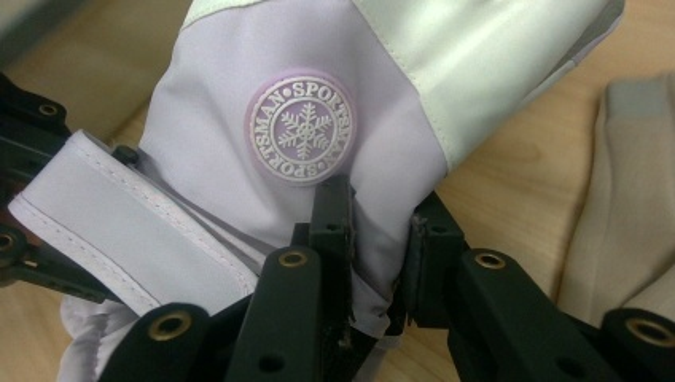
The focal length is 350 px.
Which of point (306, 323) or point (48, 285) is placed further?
point (48, 285)

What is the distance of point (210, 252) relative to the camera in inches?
3.30

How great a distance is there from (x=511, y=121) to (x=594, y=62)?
0.195 feet

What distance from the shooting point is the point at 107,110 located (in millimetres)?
234

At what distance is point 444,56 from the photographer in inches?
3.09

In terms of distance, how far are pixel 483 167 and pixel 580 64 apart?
3.39 inches

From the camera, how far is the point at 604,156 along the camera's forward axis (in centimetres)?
16.2

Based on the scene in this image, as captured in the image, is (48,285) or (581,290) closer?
(48,285)

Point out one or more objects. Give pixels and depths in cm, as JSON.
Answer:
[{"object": "round snowflake badge", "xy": [300, 129], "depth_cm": 8.4}]

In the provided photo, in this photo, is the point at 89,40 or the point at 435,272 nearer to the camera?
the point at 435,272

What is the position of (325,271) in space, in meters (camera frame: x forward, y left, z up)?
(0.076, 0.002, -0.018)

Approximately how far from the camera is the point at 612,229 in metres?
0.150

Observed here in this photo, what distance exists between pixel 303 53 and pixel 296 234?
43mm

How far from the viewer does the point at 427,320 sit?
0.083 meters

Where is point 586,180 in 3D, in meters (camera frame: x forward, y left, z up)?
(0.166, -0.121, 0.005)

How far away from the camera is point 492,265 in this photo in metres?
0.071

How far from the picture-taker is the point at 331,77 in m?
0.081

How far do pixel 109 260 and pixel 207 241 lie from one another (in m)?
0.022
